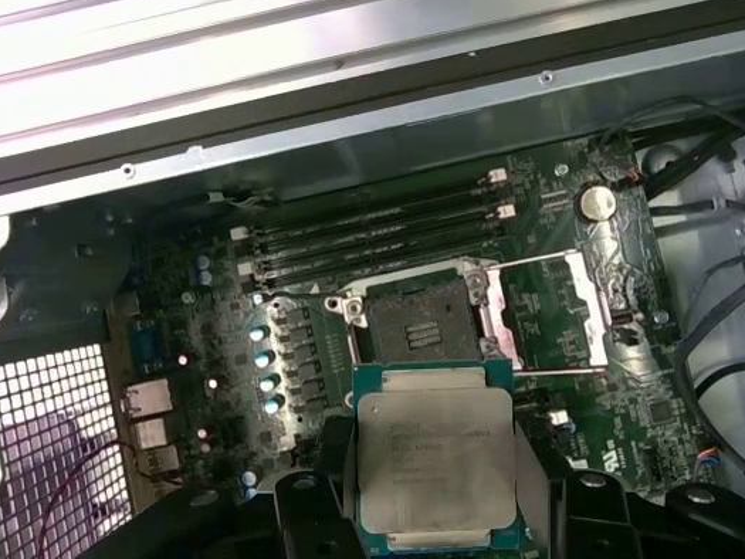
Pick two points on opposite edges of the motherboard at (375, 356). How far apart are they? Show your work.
Physical size ≈ 30.2 cm
Endpoints: (126, 396), (671, 310)
Apparent size = √((671 − 126)² + (396 − 310)²) = 552 px
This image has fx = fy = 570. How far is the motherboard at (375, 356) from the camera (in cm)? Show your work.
Distance = focal length × physical size / apparent size = 570 × 30.2 / 552 = 31.2 cm
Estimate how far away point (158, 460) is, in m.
0.302
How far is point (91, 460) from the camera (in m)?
0.260
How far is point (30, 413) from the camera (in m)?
0.230
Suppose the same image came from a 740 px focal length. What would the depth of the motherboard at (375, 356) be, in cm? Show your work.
Distance = focal length × physical size / apparent size = 740 × 30.2 / 552 = 40.5 cm
